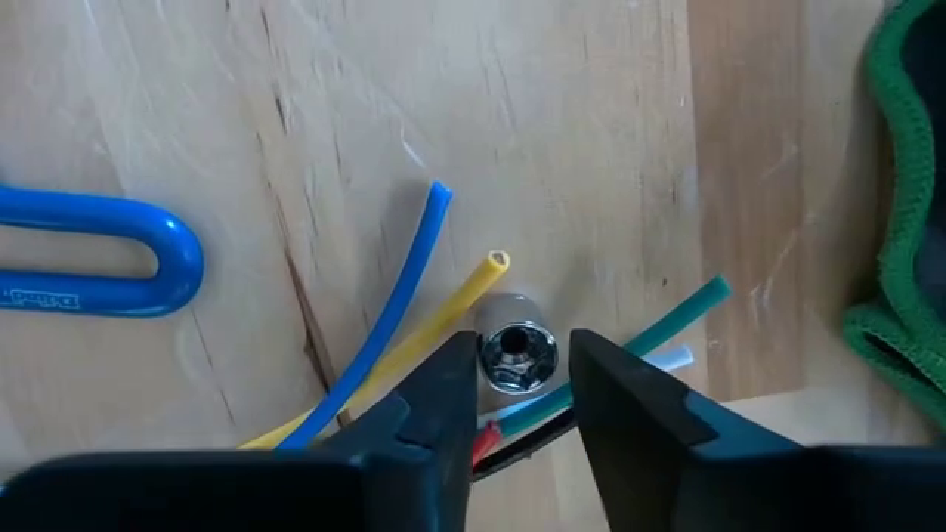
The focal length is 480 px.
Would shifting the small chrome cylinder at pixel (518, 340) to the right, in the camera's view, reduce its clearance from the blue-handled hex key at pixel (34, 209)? no
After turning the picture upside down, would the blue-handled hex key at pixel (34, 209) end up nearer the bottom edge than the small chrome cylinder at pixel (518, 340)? yes
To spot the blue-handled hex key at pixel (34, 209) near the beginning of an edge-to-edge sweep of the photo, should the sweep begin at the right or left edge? left
